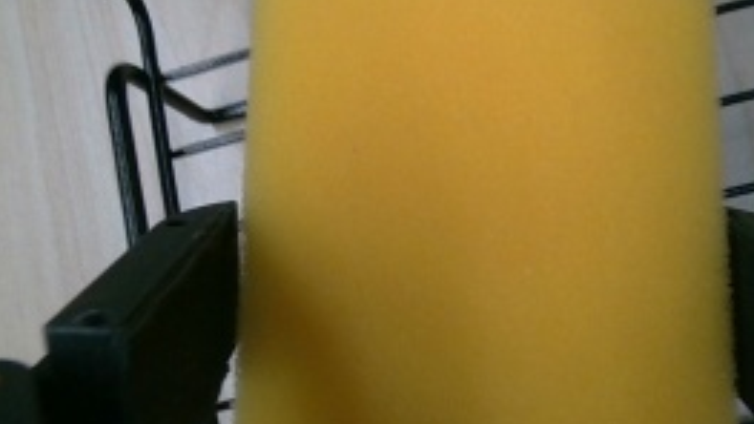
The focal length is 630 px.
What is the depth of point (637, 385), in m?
0.072
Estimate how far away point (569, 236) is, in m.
0.074
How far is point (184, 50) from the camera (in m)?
0.172
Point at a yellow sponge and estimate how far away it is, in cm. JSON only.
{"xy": [488, 396], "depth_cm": 7.2}
